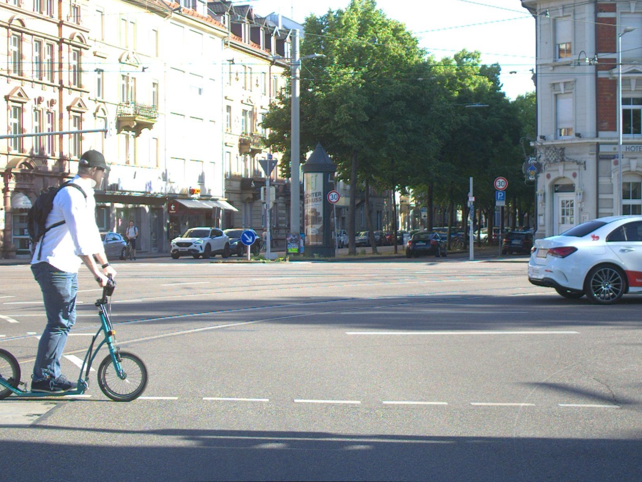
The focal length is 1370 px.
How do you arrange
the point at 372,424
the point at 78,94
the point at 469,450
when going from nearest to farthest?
1. the point at 469,450
2. the point at 372,424
3. the point at 78,94

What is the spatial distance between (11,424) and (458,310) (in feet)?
40.7

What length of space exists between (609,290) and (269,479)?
15.2 m

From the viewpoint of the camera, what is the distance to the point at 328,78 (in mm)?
67610

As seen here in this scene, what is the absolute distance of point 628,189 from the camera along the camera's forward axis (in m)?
57.7

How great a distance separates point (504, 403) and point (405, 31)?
6062cm

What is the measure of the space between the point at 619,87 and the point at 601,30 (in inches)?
98.1

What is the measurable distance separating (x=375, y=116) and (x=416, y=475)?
2334 inches

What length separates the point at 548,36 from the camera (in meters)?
60.0

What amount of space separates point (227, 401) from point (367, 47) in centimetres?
5810

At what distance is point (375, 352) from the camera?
48.7 feet

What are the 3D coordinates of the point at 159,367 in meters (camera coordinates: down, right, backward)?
(1.20, -1.54, -13.14)

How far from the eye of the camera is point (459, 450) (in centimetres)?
892

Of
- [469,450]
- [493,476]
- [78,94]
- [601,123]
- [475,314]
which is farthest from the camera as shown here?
[78,94]

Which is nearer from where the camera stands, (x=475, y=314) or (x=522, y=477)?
(x=522, y=477)

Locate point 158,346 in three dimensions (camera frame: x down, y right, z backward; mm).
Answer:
(1148, -1791, -15146)

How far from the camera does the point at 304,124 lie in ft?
202

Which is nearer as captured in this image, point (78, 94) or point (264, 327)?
point (264, 327)

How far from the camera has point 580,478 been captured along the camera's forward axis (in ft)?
26.6

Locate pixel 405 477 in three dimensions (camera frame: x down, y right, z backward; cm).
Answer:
(136, 49, -796)

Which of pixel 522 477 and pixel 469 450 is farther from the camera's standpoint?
pixel 469 450

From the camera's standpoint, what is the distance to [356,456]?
8563 mm

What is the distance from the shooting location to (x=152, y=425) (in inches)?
376
